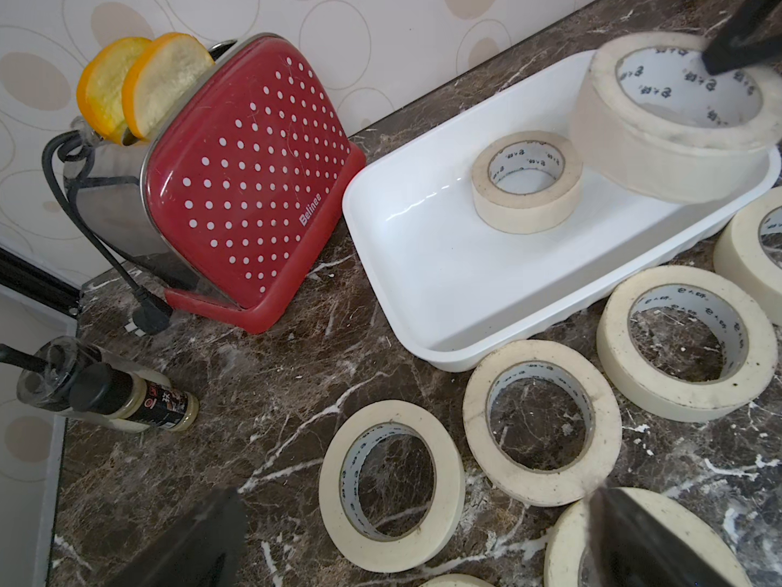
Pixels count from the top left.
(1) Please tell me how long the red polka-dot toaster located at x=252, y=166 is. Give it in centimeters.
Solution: The true length of the red polka-dot toaster located at x=252, y=166, not its pixel size, is 30.6 cm.
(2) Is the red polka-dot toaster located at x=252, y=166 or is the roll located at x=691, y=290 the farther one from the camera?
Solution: Of the red polka-dot toaster located at x=252, y=166 and the roll located at x=691, y=290, the one with the larger depth is the red polka-dot toaster.
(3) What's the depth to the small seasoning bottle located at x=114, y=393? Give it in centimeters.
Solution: The small seasoning bottle located at x=114, y=393 lies at roughly 31.8 cm from the camera.
